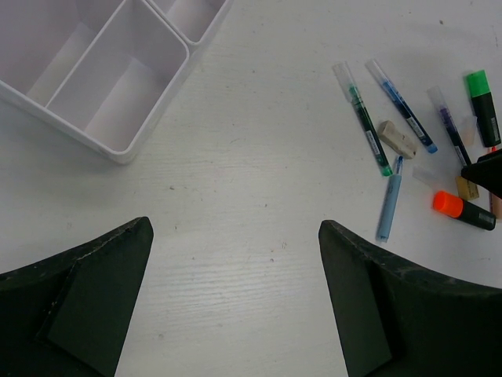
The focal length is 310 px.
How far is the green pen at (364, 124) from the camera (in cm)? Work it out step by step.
Real size ≈ 14.3 cm
Endpoints: (338, 63), (387, 176)
Apparent size = √((387 - 338)² + (176 - 63)²) = 123 px
Depth = focal length × real size / apparent size = 310 × 14.3 / 123 = 36.0 cm
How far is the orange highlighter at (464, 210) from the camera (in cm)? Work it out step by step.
Real size ≈ 2.5 cm
Endpoints: (461, 220), (468, 202)
Apparent size = √((468 - 461)² + (220 - 202)²) = 19 px
Depth = focal length × real size / apparent size = 310 × 2.5 / 19 = 40.8 cm
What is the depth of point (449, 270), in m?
0.392
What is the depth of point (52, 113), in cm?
17.4
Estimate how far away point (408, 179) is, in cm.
37.8
